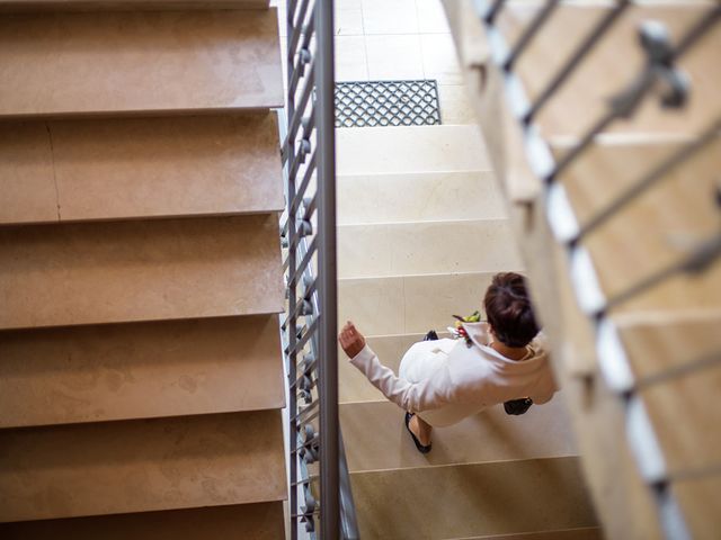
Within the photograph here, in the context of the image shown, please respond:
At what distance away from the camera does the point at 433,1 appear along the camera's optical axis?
477 centimetres

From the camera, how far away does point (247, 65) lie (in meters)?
2.60

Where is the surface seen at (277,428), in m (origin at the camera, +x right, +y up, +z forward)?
(-0.30, -0.58, 2.90)

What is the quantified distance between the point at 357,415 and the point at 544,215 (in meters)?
2.02

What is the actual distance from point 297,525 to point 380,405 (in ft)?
1.96

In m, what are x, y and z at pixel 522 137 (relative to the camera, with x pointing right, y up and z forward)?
(0.27, 0.22, 1.34)

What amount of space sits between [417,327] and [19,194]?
1.72m

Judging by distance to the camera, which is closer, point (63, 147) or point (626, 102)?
point (626, 102)

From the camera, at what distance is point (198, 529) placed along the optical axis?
3.04 meters

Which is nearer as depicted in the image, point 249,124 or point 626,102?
point 626,102

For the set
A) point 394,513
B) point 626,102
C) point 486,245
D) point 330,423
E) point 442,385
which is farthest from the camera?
point 486,245

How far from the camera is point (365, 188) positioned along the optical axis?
12.6ft

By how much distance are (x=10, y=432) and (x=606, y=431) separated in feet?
7.59

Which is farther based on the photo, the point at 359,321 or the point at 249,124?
the point at 359,321

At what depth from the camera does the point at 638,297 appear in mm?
1265

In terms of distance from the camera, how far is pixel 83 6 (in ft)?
8.37

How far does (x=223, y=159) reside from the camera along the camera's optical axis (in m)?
2.64

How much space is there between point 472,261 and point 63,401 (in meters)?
1.90

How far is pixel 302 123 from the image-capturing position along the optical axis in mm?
2309

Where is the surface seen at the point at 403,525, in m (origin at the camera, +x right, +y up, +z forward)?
(0.17, -0.99, 3.05)

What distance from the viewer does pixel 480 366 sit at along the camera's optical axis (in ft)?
8.23

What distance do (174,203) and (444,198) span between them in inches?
65.8

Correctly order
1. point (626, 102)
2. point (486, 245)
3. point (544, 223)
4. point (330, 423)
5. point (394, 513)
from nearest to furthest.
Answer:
1. point (626, 102)
2. point (544, 223)
3. point (330, 423)
4. point (394, 513)
5. point (486, 245)
